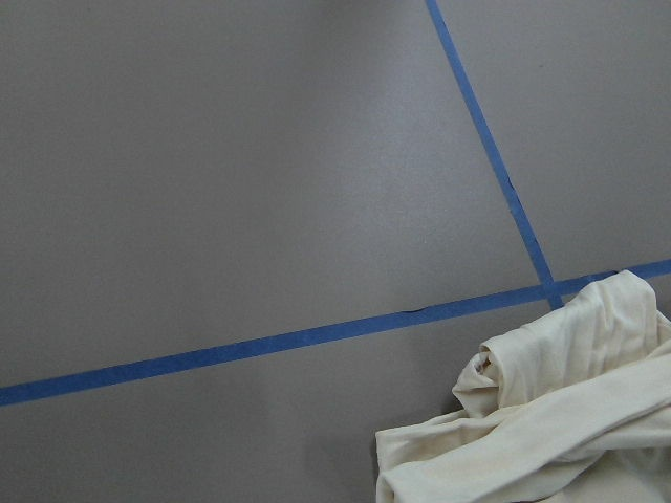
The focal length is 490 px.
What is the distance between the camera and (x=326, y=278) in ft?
1.02

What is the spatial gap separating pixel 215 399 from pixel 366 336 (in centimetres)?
9.5

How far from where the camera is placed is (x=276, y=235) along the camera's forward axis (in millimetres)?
318

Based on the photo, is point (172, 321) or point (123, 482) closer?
point (123, 482)

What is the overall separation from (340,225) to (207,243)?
8.7 cm

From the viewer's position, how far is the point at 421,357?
29.7 cm

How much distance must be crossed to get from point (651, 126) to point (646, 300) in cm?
16.7

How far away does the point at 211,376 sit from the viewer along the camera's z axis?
0.916 feet

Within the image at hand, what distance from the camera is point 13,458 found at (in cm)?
25.2

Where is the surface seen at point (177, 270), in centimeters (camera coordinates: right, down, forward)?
(-9.8, 1.0, 30.1)

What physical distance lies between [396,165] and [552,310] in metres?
0.14

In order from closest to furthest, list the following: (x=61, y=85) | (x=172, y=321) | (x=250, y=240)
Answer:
(x=172, y=321)
(x=250, y=240)
(x=61, y=85)

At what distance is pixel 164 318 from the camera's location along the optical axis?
0.29 metres

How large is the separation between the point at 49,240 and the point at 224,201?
10.9 centimetres

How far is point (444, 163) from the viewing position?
0.35 metres

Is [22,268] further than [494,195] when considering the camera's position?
No

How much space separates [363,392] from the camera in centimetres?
28.5

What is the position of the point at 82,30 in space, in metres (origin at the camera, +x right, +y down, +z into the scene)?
(-0.191, -0.169, 0.366)

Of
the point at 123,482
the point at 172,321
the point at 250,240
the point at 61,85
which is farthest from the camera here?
the point at 61,85

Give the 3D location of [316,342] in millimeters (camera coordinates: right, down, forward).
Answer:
(-12, 53, 294)

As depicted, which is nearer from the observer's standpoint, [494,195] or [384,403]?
[384,403]

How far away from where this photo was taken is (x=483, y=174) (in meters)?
0.35
